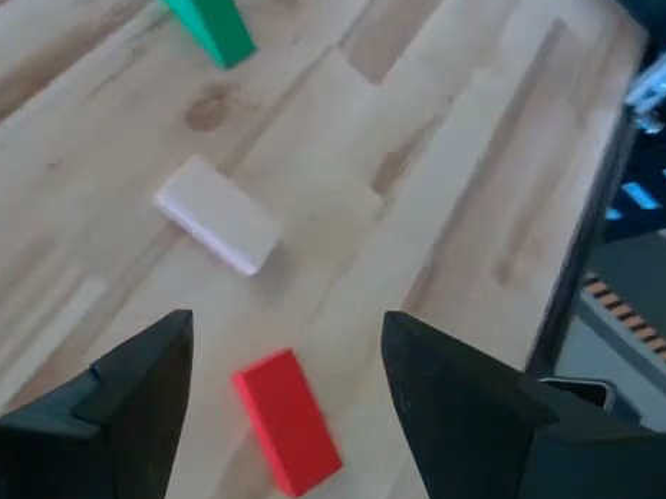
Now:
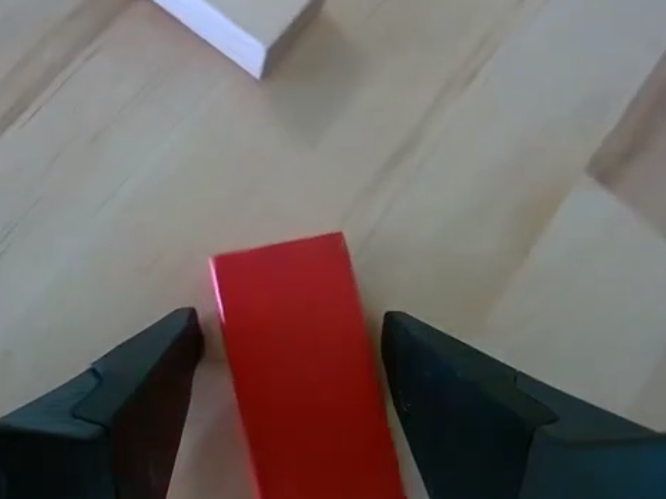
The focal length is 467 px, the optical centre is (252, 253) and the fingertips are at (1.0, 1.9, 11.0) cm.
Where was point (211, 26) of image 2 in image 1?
[227, 254]
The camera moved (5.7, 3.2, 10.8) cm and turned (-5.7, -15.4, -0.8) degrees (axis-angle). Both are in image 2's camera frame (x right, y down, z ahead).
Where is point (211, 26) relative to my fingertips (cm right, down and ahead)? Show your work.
Same point in image 1: (227, 254)
Lens distortion: small
Without the rotation = (227, 254) rotated by (5.7, 15.4, 0.8) degrees = (355, 207)
Shift in y = 207 − 26 = 181 px
Pixels from centre = 207 − 253 = -46 px
Depth = (focal length × move down − pixels from centre × move ahead) / shift = (467 × 3.2 − (-46) × 10.8) / 181 = (1494.4 − (-496.8)) / 181 = 1991.2 / 181 = 11.0 cm
Right of the camera = (x − centre x) × depth / focal length = (211 − 252) × 11.0 / 467 = -1.0 cm
Down from the camera = (y − centre y) × depth / focal length = (26 − 253) × 11.0 / 467 = -5.3 cm
From the fingertips = (right, down, depth) − fingertips = (-1.0, -5.3, 11.0) − (1.0, 1.9, 11.0) = (-2.0, -7.2, 0.0) cm
If I closed now, would that point be between the fingertips? no
